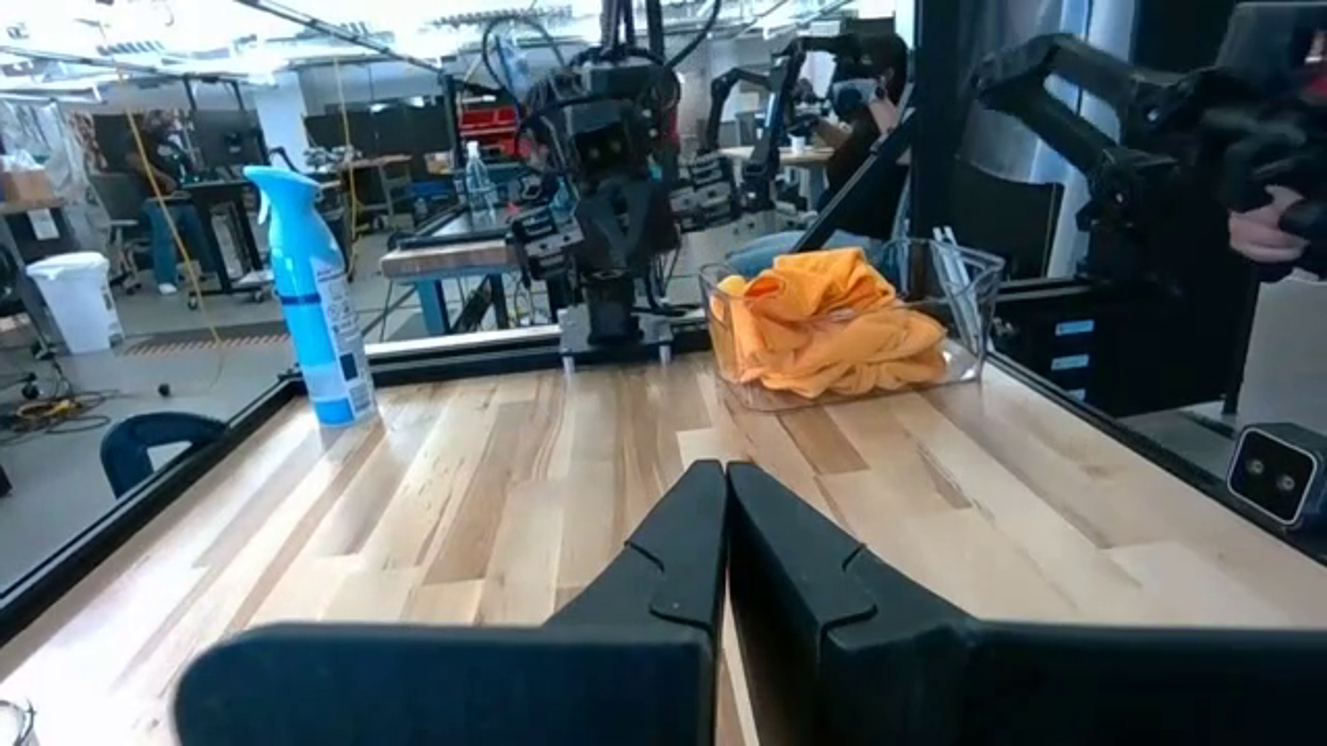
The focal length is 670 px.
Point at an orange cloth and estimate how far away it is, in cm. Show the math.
Pixel: (826, 334)
Opposite edges: (732, 335), (917, 312)
Span in the image = √((917 − 732)² + (335 − 312)²) = 186 px
Real span ≈ 16.9 cm
Distance = focal length × real span / span in the image = 670 × 16.9 / 186 = 60.9 cm
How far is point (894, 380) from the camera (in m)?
0.601
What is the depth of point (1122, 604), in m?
0.335
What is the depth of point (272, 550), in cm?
45.7
